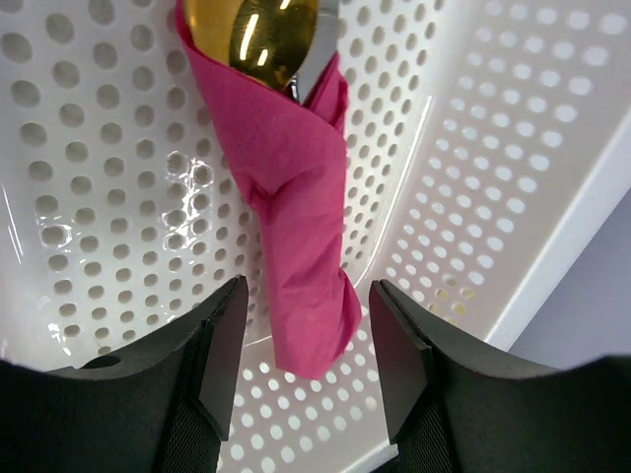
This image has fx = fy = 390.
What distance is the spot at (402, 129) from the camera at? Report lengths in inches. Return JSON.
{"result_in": 8.6}
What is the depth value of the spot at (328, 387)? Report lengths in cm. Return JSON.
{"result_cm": 23.6}
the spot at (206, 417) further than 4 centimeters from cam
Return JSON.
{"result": true}
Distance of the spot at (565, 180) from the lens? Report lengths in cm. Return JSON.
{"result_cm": 18.0}
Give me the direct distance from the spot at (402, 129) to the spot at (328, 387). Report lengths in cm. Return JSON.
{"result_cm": 15.9}
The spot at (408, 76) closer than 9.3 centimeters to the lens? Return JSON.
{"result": false}
